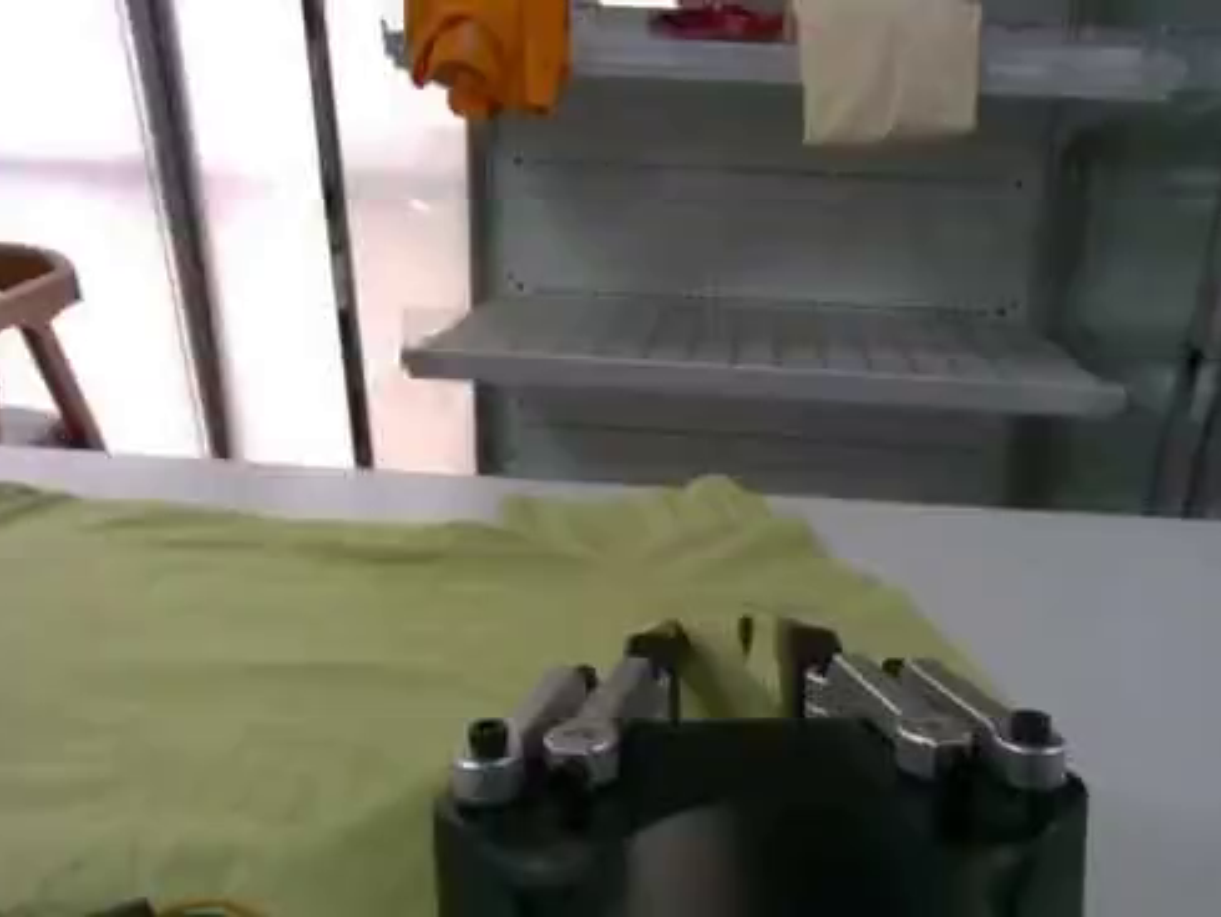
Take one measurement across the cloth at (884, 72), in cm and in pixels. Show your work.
Actual span ≈ 19.4 cm
Edges: (801, 72), (978, 72)
Apparent span = 978 - 801 = 177 px
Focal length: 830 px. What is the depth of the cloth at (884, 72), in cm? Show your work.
Distance from the camera = focal length · actual span / apparent span = 830 · 19.4 / 177 = 91.0 cm
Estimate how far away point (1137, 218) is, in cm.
103.3
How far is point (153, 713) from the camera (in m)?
0.296
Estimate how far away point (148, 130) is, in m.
1.579
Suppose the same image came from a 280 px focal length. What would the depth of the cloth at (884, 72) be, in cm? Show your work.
Distance from the camera = focal length · actual span / apparent span = 280 · 19.4 / 177 = 30.7 cm
